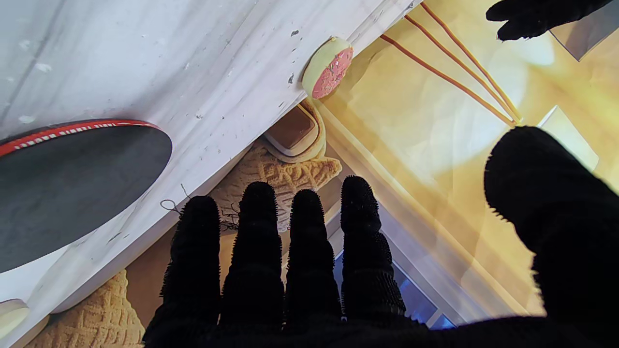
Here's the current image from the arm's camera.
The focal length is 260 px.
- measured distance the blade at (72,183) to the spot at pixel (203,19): 13.9 cm.
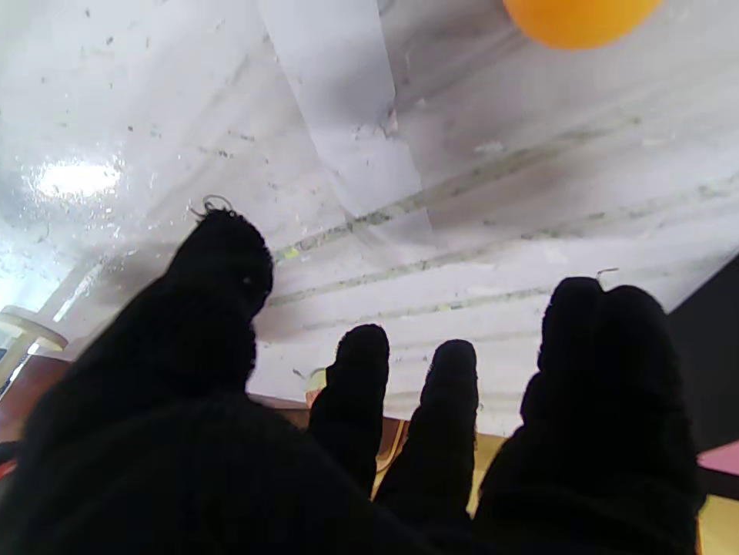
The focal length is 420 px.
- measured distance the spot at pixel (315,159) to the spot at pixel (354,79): 4.7 cm.
